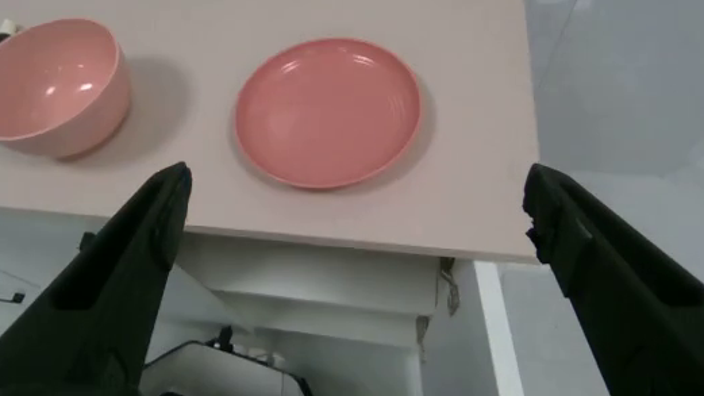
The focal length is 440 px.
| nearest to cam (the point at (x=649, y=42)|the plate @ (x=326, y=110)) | plate @ (x=326, y=110) |
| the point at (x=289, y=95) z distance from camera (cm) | 43 |
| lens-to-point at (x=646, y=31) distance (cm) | 85 |
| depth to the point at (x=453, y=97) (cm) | 41 |
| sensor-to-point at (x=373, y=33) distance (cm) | 46 |
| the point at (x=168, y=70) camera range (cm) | 46 |
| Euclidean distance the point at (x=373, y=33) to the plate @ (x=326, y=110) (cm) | 11 |
